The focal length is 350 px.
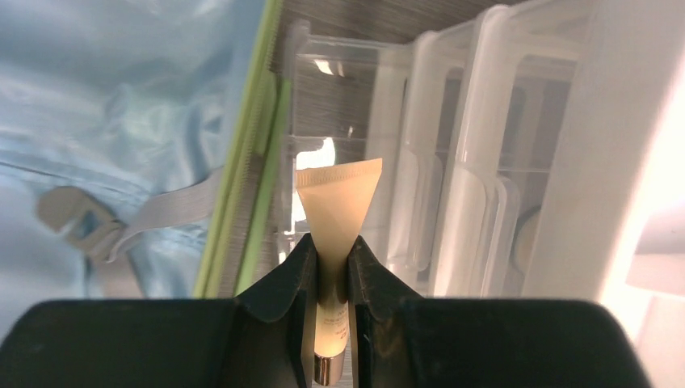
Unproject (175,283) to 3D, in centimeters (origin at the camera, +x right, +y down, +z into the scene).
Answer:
(-11.4, 6.0, 24.4)

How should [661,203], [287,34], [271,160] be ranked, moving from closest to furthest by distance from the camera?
[661,203]
[271,160]
[287,34]

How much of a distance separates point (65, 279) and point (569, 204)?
0.308 metres

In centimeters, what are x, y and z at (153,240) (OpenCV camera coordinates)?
(-13.0, 3.0, 24.3)

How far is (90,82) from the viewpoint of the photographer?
0.740 feet

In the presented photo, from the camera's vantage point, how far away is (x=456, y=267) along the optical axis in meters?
0.187

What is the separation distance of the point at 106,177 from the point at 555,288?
279 millimetres

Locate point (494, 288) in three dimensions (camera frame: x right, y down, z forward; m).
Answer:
(0.071, 0.041, 0.159)

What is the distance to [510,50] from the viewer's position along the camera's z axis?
0.167m

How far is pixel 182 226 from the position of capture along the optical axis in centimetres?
23.1

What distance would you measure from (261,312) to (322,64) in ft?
0.825

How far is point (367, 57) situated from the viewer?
292 millimetres

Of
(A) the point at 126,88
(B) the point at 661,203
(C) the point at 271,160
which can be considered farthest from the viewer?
(A) the point at 126,88

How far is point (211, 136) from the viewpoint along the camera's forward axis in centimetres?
22.4

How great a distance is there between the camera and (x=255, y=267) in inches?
8.36

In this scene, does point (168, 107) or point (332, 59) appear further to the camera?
point (332, 59)

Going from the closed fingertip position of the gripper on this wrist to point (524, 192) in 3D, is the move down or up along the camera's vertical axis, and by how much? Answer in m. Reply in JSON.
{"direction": "up", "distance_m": 0.020}

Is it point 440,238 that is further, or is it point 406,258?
point 406,258

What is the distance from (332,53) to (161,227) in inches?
7.30

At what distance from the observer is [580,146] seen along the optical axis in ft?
0.409

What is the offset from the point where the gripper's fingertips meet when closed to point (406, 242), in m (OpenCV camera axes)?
(0.052, 0.014, 0.101)

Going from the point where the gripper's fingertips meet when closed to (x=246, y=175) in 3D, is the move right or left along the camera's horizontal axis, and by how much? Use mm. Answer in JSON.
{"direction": "left", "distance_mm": 42}

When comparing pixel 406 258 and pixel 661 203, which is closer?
pixel 661 203

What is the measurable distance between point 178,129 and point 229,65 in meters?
0.054

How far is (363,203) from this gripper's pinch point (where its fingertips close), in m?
0.038

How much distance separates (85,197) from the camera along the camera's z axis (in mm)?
249

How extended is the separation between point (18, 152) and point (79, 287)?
0.100 meters
